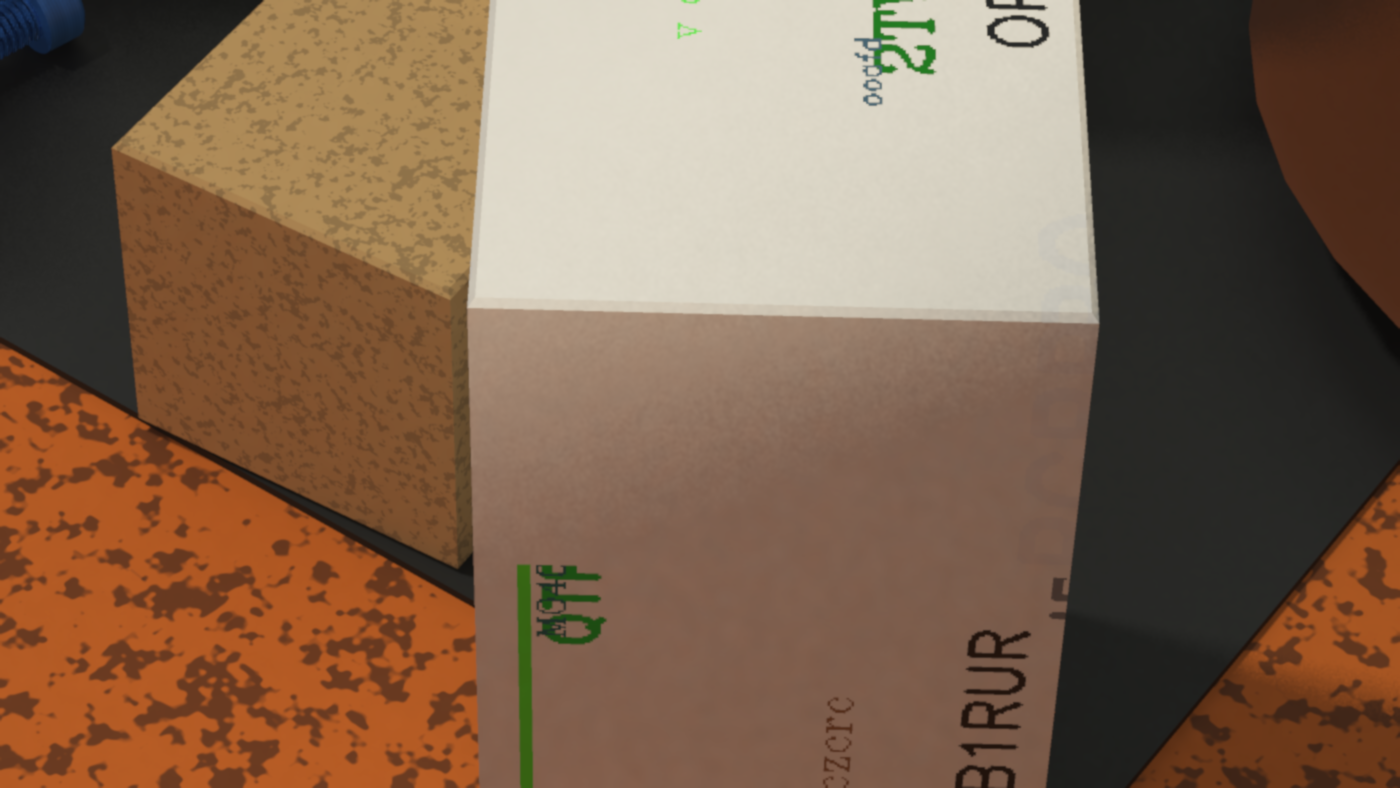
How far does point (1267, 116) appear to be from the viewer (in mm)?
661

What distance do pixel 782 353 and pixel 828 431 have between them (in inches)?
0.51

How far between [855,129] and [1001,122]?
0.016m

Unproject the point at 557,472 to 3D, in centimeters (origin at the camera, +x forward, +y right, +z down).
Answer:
(49.5, -1.6, 0.9)

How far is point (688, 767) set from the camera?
0.531 metres

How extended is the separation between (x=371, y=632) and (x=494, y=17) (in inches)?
5.07

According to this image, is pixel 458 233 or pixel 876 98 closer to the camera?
pixel 876 98

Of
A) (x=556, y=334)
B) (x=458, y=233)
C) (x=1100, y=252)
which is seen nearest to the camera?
(x=556, y=334)

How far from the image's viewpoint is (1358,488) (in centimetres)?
63.2

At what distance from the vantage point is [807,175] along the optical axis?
0.491m

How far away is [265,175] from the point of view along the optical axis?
1.950 feet

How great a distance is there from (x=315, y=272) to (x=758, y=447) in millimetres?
117

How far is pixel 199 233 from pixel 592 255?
0.130 metres

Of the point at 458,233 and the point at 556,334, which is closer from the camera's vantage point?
the point at 556,334

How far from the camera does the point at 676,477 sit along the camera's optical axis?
496 millimetres

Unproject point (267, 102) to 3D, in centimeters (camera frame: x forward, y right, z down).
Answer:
(60.4, -5.7, -3.9)

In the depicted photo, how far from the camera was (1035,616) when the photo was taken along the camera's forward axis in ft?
1.677

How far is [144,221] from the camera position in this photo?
605mm

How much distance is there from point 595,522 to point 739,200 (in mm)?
40

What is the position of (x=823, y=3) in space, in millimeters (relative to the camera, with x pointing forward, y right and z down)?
(511, 14, -44)

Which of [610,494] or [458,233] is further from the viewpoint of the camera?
[458,233]

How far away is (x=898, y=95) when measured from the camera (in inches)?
19.71

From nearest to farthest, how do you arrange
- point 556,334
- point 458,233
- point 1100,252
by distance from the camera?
point 556,334 < point 458,233 < point 1100,252
